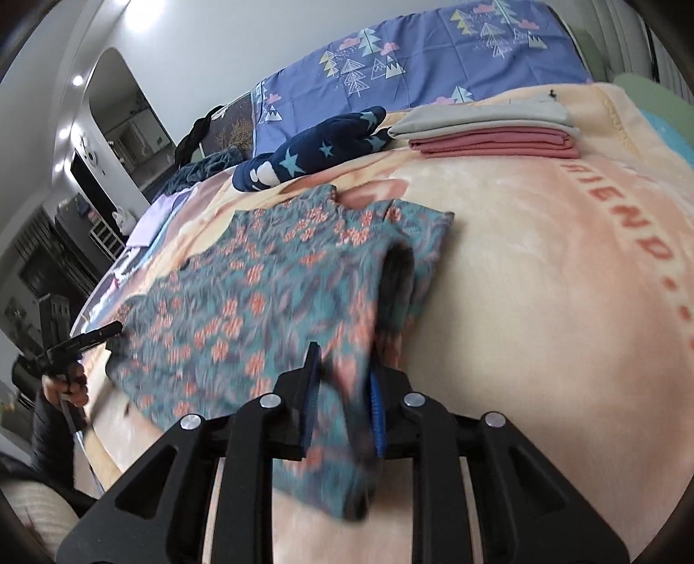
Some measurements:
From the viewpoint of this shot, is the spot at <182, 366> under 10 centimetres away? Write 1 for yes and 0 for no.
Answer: 0
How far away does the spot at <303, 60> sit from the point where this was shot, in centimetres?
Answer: Roughly 88.6 centimetres.
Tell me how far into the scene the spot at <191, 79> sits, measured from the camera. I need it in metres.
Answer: Roughly 1.141 metres.
